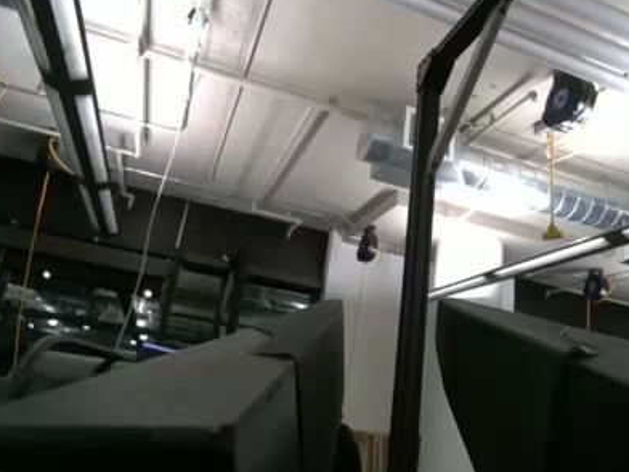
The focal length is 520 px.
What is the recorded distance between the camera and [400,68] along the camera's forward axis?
2.921m

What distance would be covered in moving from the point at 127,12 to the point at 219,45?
507mm

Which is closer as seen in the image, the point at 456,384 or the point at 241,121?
the point at 456,384

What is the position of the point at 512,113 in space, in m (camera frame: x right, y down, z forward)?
(1.244, -0.771, 3.179)

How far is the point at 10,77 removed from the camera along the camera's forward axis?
3659 millimetres

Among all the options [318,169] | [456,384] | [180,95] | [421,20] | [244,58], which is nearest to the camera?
[456,384]

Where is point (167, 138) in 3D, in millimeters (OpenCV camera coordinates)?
(-1139, -760, 4125)

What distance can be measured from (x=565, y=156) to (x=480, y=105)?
70.6 centimetres

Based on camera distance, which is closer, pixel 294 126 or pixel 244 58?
pixel 244 58

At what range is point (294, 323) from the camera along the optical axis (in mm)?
80

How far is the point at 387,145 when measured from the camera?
3.145 meters

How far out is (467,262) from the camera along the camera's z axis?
14.533 feet

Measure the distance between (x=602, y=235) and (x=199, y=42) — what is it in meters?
2.571

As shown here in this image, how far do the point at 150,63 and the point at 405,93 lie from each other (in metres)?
1.588

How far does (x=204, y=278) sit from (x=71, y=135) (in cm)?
252.2

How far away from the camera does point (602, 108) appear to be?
282.7cm

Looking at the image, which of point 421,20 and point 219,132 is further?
point 219,132

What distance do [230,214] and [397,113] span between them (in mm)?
2437

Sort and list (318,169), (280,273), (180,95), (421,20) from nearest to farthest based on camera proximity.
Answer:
1. (421,20)
2. (180,95)
3. (318,169)
4. (280,273)

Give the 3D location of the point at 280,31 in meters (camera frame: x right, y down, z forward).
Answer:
(-0.183, -1.109, 2.820)

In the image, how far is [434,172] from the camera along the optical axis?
0.881 metres

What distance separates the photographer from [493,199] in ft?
11.185

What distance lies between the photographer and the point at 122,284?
15.235 ft
